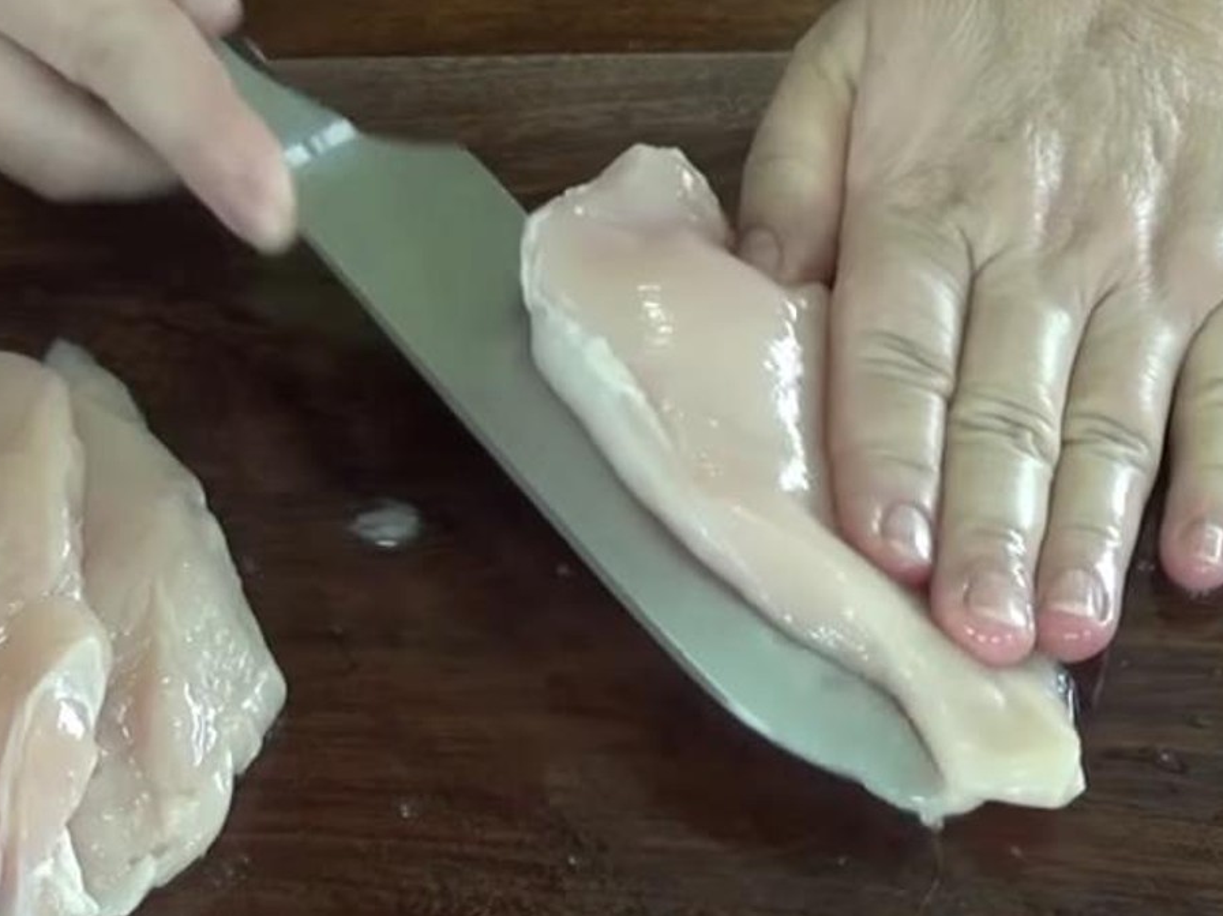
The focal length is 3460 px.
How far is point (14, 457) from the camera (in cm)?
68.9
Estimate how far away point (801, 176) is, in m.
0.737
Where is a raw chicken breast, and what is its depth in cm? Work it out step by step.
Location: (760, 460)
Edges: (558, 199), (1030, 804)
Size in the image = √((1030 - 558)² + (804 - 199)²) = 767 px
Real size ≈ 15.2 cm
Distance = focal length · real size / size in the image = 3460 · 15.2 / 767 = 68.6 cm
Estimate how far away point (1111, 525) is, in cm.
68.1
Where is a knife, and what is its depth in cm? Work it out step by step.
Location: (498, 390)
Edges: (233, 44), (912, 810)
Size in the image = √((912 - 233)² + (810 - 44)²) = 1024 px
Real size ≈ 20.9 cm
Distance = focal length · real size / size in the image = 3460 · 20.9 / 1024 = 70.6 cm
